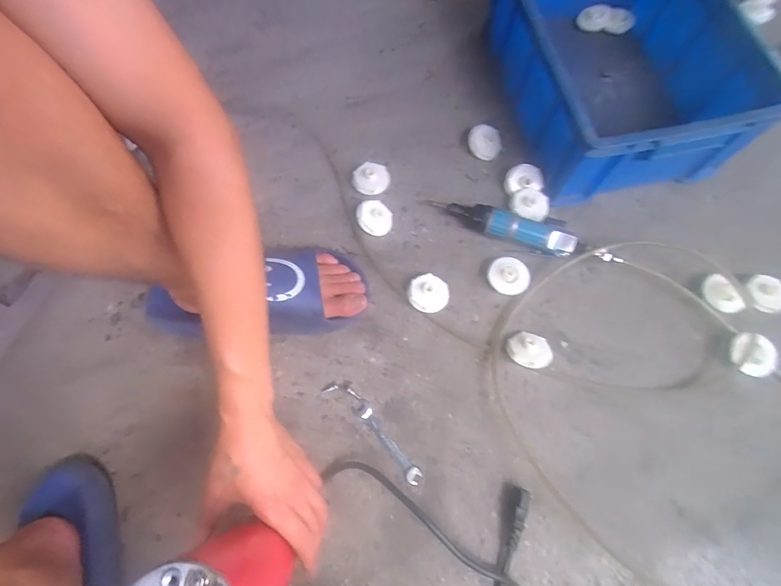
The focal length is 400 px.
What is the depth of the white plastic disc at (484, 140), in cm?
63.0
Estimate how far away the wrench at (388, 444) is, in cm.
49.1
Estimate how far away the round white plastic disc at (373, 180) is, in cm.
60.7
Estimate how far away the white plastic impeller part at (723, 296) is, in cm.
55.0
